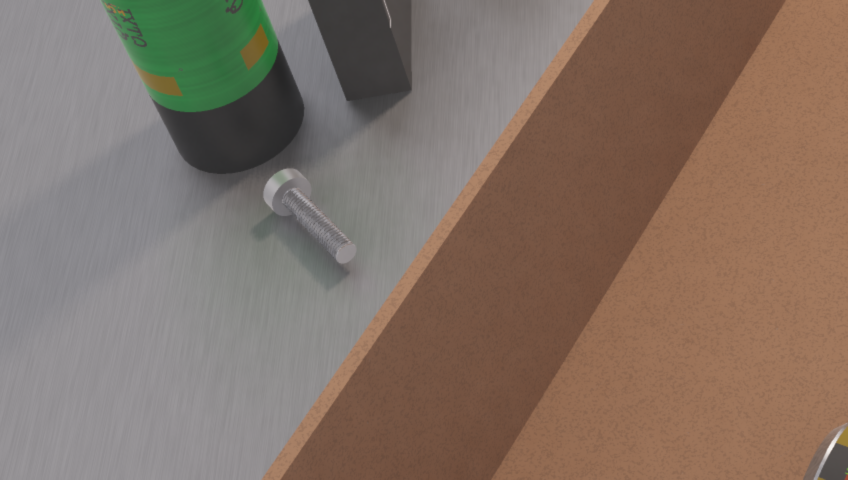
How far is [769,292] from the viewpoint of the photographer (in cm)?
59.5

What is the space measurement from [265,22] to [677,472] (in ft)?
0.841

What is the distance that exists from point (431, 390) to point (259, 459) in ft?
0.382

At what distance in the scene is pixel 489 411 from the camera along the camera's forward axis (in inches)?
21.83

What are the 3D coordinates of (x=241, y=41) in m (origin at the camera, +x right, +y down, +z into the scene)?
(-0.074, -0.081, 0.656)

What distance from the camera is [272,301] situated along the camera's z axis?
65.1 cm

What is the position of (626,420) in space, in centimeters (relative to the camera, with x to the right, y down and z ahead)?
(7.2, 6.4, 57.5)

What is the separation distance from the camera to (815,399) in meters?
0.562

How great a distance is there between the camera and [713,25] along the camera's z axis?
0.625 m

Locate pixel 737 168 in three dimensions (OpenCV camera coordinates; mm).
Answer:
(123, -28, 635)

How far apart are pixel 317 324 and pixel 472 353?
0.402ft

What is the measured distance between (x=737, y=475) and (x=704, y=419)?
2.5 cm

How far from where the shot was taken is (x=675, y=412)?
0.572m

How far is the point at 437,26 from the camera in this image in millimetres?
730

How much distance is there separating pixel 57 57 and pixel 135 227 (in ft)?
0.422

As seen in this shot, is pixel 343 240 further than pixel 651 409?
Yes

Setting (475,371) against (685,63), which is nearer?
(475,371)

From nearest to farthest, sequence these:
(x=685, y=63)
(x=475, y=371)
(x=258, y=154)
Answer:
(x=475, y=371)
(x=685, y=63)
(x=258, y=154)

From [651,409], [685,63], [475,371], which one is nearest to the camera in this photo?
[475,371]

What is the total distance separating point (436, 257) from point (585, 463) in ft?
0.390

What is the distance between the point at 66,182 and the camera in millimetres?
722

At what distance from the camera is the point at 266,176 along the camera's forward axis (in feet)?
2.282

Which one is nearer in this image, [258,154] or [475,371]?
[475,371]
